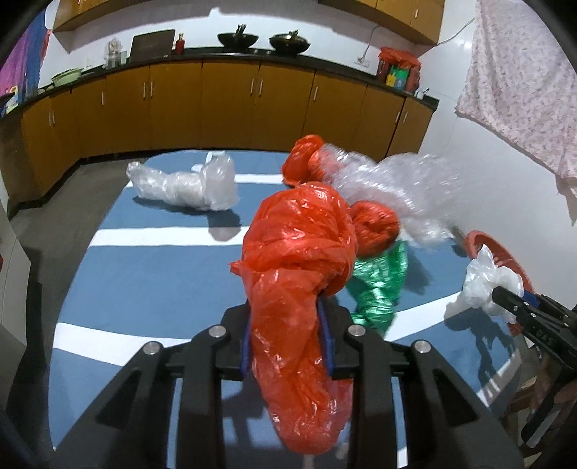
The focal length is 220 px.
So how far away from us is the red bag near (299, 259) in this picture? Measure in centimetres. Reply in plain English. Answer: The distance from the camera to the red bag near (299, 259) comes out to 9.3 centimetres.
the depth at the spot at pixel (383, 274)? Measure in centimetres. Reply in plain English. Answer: The picture puts the spot at pixel (383, 274) at a depth of 18.7 centimetres.
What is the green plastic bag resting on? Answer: The blue and white striped table surface
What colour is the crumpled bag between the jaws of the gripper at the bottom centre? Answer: Orange-red
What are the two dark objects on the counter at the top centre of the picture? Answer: Cooking pans
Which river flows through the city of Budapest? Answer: The Danube
